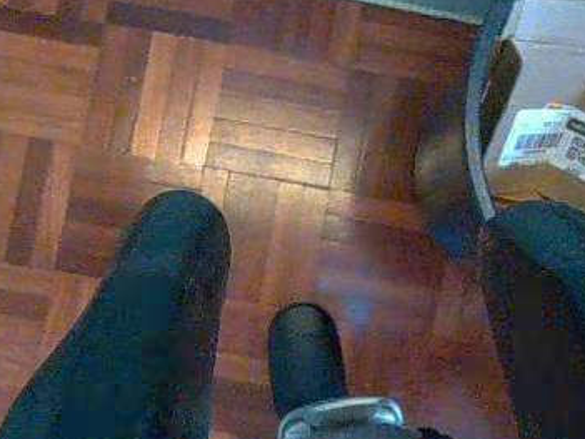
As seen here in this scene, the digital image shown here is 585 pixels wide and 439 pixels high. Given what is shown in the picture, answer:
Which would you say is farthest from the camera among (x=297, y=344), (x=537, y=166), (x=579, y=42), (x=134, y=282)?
(x=297, y=344)

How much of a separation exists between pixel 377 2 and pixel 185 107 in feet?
0.719

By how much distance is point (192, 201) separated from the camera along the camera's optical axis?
3.91 inches

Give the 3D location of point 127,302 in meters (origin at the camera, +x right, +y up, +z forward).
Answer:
(-0.017, -0.009, 0.072)

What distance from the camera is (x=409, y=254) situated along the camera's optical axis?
67.1cm

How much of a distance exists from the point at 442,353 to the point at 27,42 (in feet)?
1.682

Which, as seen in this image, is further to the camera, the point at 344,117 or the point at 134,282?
the point at 344,117

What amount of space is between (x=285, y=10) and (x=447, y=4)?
160 mm

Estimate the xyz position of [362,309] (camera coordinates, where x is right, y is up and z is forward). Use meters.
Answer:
(0.069, -0.088, 0.668)

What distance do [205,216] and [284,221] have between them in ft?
1.879

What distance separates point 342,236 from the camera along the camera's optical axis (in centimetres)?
67.0

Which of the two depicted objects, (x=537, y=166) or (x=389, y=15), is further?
(x=389, y=15)

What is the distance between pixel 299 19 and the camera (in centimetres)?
67.4

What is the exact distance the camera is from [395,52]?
0.676 metres

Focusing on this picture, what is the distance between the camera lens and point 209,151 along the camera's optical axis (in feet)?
2.196

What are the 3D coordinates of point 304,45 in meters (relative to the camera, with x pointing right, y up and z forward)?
(0.012, 0.175, 0.674)

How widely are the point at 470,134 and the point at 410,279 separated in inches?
12.37

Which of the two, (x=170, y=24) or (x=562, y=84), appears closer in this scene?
(x=562, y=84)

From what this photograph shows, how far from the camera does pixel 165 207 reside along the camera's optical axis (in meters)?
0.098

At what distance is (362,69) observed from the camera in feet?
2.215

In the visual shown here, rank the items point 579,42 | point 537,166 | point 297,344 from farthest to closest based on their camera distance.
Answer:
point 297,344 → point 537,166 → point 579,42

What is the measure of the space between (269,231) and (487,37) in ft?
1.108

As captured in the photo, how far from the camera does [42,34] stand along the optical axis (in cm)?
66.8
